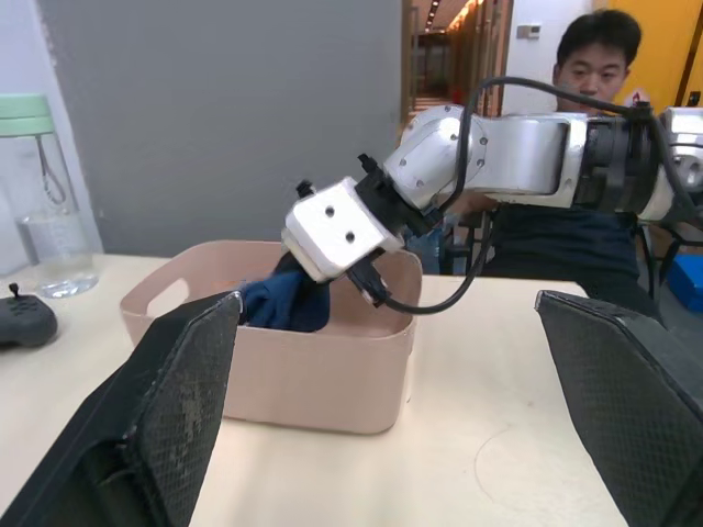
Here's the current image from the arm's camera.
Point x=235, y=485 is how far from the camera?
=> 29.3 cm.
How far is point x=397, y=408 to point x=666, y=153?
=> 24.4 cm.
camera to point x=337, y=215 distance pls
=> 27.5 cm.
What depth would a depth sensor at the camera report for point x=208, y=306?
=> 8.4 cm.
